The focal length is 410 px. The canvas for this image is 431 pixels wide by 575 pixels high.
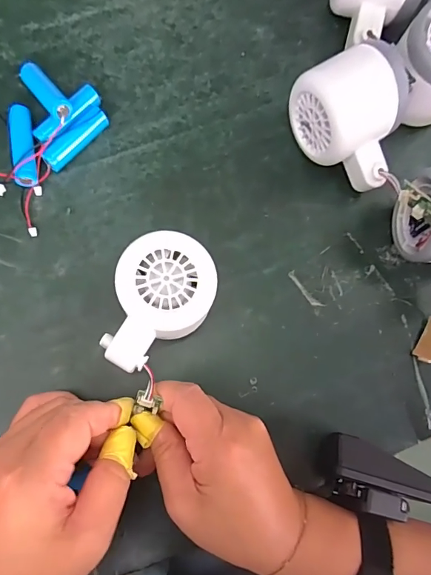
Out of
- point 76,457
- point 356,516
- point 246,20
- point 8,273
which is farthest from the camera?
point 246,20

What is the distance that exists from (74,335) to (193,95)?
0.19 metres

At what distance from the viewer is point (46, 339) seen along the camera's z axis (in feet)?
0.89

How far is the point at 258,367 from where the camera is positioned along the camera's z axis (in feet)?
0.93

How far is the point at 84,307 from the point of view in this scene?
0.28 m

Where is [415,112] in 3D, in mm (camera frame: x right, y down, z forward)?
(145, -121, 330)

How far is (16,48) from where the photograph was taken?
1.023 feet

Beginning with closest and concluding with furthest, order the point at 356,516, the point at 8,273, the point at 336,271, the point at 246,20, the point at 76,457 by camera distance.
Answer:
the point at 76,457
the point at 356,516
the point at 8,273
the point at 336,271
the point at 246,20

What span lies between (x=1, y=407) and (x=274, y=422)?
184 millimetres

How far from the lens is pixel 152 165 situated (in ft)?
1.00

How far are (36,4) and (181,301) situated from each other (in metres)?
0.24

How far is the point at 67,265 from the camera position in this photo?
0.928 feet

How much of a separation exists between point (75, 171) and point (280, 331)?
18.0cm

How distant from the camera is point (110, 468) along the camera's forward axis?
20.5cm

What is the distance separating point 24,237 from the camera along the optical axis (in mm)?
284

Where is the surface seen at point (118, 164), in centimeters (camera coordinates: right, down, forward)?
(-6.9, -8.0, 30.3)

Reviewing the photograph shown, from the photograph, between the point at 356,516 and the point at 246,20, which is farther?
the point at 246,20

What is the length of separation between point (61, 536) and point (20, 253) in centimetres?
18.4

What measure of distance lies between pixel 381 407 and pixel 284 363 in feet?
0.25

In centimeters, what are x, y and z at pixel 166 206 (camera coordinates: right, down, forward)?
(-3.5, -5.2, 30.1)

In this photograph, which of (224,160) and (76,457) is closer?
(76,457)

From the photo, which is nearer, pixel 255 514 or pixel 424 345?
pixel 255 514

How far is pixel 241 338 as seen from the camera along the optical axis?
0.939 ft
